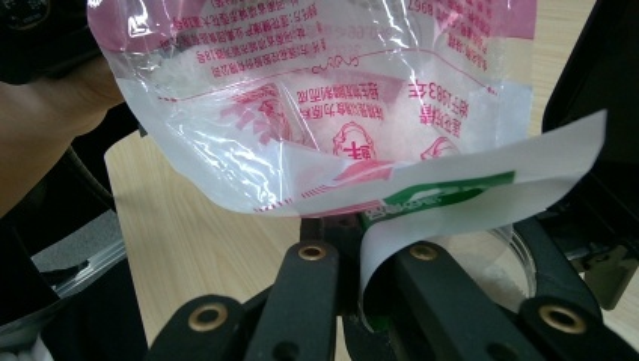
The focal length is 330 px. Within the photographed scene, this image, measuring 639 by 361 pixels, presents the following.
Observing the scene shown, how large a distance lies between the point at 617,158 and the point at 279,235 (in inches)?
7.94

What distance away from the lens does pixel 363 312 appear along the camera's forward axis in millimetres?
77

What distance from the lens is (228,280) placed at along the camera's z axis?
0.772 ft

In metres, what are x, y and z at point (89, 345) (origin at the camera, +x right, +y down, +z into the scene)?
(-0.226, 0.163, 0.320)

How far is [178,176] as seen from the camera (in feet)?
1.145

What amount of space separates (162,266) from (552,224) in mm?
264

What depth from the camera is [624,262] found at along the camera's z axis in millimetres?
96

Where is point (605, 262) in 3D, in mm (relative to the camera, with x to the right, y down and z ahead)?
(85, 25, 97)

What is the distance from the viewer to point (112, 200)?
37.5 centimetres

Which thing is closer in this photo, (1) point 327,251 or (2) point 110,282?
(1) point 327,251

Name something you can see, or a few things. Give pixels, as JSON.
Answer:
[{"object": "white paper strip", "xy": [466, 196]}]

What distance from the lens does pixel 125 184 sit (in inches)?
14.65

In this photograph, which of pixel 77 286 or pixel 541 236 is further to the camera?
pixel 77 286

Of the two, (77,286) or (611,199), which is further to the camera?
(77,286)

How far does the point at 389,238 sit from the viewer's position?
7.7 centimetres

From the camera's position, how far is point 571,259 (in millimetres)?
85

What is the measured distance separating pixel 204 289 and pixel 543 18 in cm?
43.1
